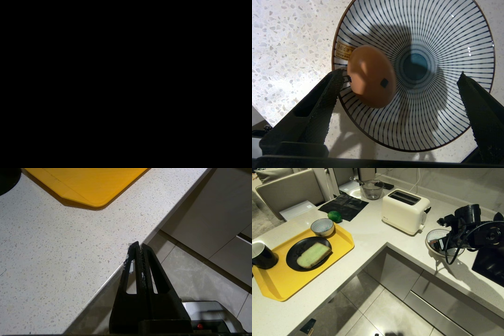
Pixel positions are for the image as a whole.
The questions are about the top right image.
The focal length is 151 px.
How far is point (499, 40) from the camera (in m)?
0.21
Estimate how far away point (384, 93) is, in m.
0.12
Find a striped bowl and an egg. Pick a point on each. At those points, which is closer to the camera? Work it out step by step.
Striped bowl: at (446, 111), depth ≈ 18.0 cm
Egg: at (371, 75), depth ≈ 11.7 cm
Compare the depths: 11.7 < 18.0
Closer to the camera: egg
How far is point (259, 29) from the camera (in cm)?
13.2
